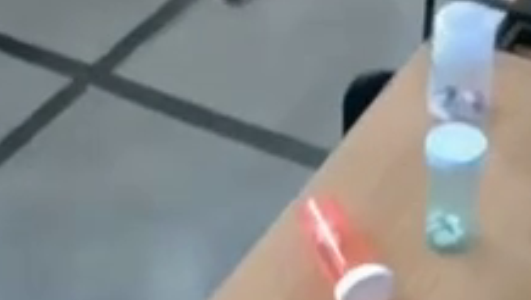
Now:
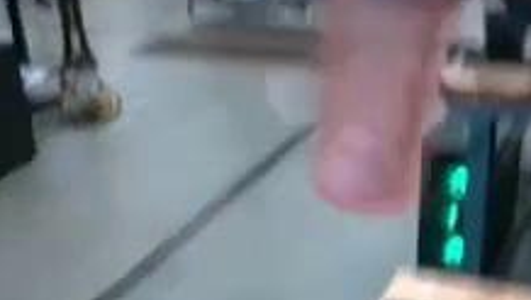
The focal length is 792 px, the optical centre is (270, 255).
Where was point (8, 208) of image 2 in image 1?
out of view
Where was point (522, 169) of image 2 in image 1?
out of view
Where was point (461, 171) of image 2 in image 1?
out of view
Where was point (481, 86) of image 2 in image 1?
out of view
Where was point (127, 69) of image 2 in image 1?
out of view
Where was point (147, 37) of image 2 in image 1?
out of view
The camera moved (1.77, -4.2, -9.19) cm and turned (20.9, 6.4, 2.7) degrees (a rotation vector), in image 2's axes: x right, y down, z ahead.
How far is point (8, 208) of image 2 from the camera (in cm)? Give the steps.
Same point in image 1: out of view, so can't triangulate
Depth ≈ 325.4 cm
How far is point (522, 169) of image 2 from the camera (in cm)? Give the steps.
Same point in image 1: out of view, so can't triangulate
Depth ≈ 259.7 cm
